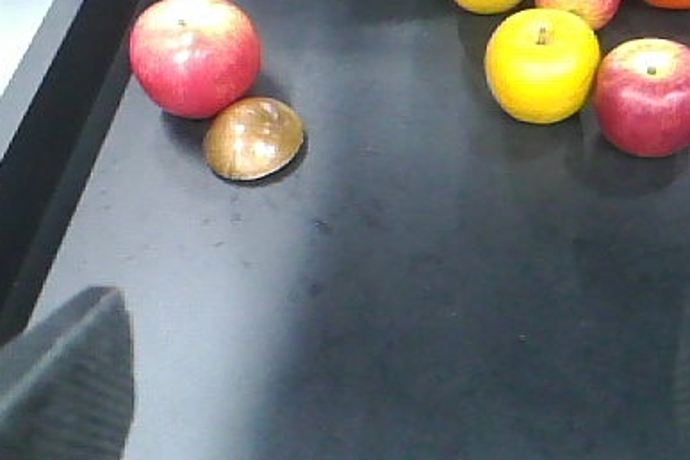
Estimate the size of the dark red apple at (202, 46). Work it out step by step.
Physical span ≈ 9.0 cm
Edge pixels: (143, 86), (248, 16)
Span in pixels = √((248 - 143)² + (86 - 16)²) = 126 px
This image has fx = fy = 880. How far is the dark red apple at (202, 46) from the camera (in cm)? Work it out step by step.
Depth = focal length · physical span / span in pixels = 880 · 9.0 / 126 = 62.9 cm
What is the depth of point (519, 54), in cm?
61.0
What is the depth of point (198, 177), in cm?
63.3
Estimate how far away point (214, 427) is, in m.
0.501
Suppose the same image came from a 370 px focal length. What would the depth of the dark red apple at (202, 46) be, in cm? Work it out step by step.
Depth = focal length · physical span / span in pixels = 370 · 9.0 / 126 = 26.4 cm
